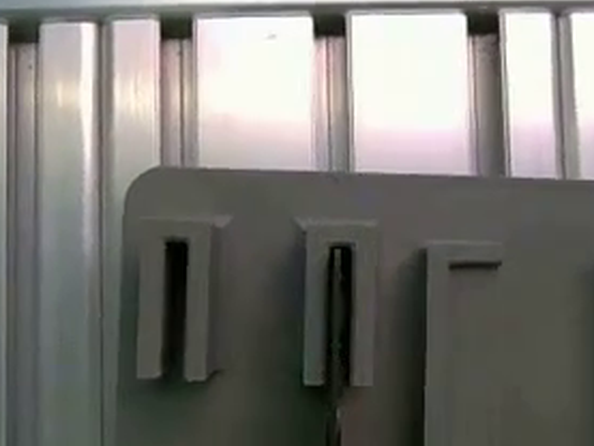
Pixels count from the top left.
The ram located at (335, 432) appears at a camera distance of 192 mm.
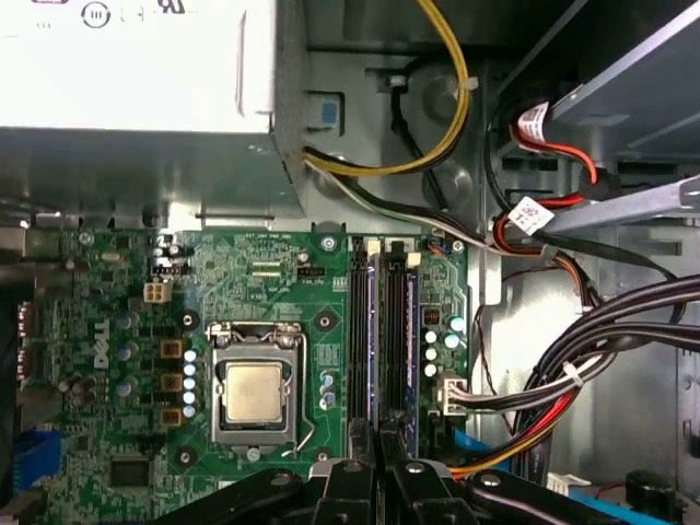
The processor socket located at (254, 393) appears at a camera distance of 233 mm.
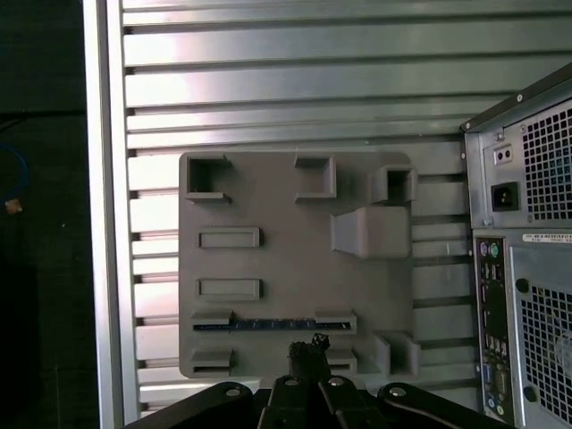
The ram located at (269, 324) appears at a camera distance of 314 mm.
